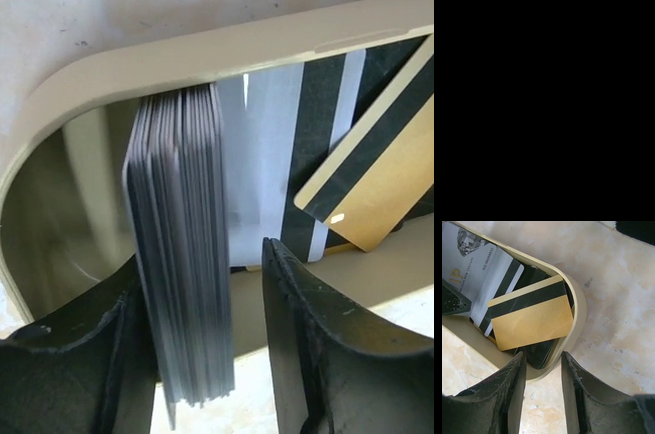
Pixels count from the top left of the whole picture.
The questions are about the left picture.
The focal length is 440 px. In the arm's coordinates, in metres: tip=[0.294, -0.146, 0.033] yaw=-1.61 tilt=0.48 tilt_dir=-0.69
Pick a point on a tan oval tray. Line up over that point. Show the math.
Tan oval tray: at (405, 21)
Spot straight below the gripper: (196, 217)
Offset right in the image: about 0.048 m
Offset up in the image: about 0.074 m
Image right, in the arm's axes = (cos(yaw), sin(yaw)) = (cos(-1.61), sin(-1.61)) = (-0.039, -0.999)
Image up, in the arm's axes = (-sin(yaw), cos(yaw)) = (0.999, -0.039)
Move = offset right * image right + offset up * image up = 0.048 * (-0.039, -0.999) + 0.074 * (0.999, -0.039) = (0.072, -0.051) m
Target = tip + move = (0.294, -0.146) + (0.072, -0.051) = (0.366, -0.197) m
Length of the move = sqrt(0.072^2 + (-0.051)^2) = 0.088 m
Lined up already (within 0.02 m)? 0.088 >= 0.02, so no
